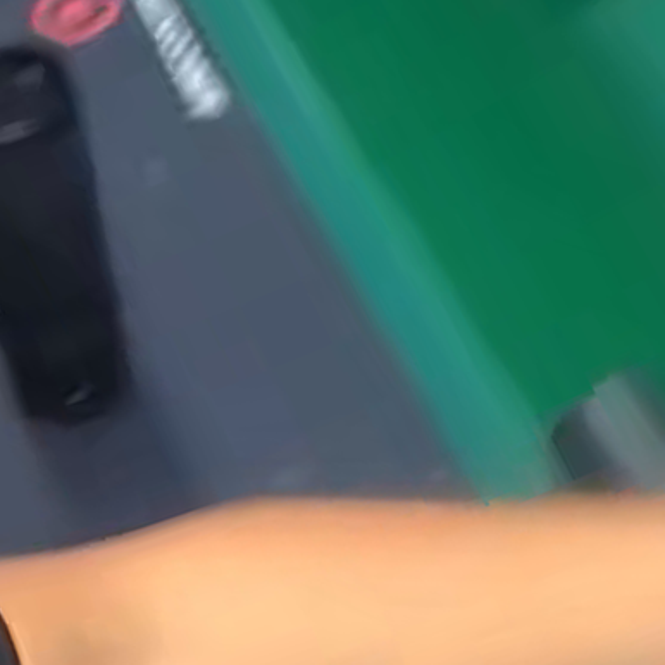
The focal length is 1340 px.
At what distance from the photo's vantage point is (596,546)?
396 mm

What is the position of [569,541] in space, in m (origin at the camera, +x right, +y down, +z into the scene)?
(0.067, 0.060, 0.396)

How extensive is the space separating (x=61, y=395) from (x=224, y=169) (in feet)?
0.69

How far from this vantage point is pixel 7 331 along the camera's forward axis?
54.1 centimetres

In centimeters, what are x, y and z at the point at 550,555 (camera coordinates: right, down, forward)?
(6.1, 6.3, 39.3)

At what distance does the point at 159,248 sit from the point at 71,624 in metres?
0.45

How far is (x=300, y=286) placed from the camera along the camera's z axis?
834mm

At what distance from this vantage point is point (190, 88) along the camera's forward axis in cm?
71.4

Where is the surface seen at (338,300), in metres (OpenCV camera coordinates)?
(0.003, -0.020, 0.849)

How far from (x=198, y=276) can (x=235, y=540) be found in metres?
0.44

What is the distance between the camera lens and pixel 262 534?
386 mm

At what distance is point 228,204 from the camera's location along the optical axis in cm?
76.1

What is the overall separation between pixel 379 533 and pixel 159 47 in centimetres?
43.3

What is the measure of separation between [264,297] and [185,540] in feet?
1.51

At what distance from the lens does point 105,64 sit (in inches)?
28.23

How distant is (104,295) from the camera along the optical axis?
0.53 m

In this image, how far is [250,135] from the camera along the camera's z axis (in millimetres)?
738
